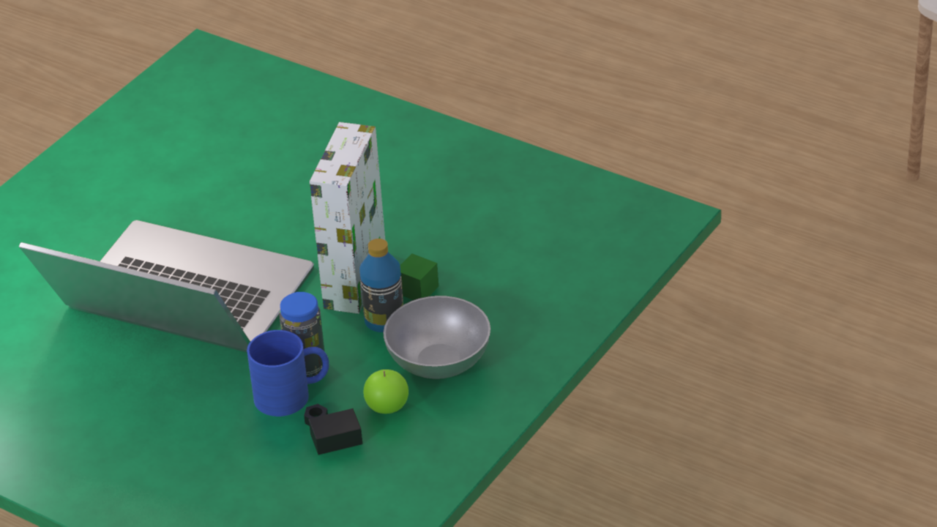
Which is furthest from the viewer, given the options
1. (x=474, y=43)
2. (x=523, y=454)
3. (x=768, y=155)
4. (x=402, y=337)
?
(x=474, y=43)

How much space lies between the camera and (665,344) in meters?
4.988

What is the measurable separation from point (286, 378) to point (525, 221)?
57.9 centimetres

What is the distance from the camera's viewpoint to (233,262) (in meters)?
3.971

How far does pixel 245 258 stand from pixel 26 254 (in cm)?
38.4

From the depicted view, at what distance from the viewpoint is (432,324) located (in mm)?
3818

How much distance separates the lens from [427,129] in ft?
13.934

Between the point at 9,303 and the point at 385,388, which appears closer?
the point at 385,388

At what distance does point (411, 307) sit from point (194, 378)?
0.350m

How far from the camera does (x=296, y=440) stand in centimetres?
365.9

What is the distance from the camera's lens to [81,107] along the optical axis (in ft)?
18.766

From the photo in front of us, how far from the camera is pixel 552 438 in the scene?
188.54 inches

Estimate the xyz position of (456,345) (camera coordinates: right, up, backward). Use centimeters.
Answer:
(-1.9, -12.6, -380.0)

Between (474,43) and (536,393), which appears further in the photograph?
(474,43)

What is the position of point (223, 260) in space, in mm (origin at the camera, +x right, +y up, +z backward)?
(-396, 5, -3976)

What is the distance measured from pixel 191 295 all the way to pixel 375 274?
11.47 inches

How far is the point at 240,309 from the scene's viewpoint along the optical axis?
387.6 centimetres
